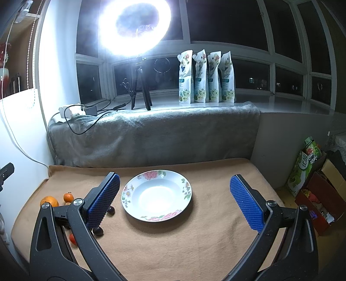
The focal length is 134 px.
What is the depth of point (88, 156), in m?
0.404
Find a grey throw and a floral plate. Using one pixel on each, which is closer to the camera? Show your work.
Grey throw: at (151, 138), depth ≈ 39.7 cm
Floral plate: at (186, 190), depth ≈ 32.1 cm
Comparison: 32.1 < 39.7
Answer: floral plate
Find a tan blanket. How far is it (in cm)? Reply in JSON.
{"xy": [173, 248], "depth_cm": 19.4}
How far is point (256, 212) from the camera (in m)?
0.063
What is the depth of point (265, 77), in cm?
99.7
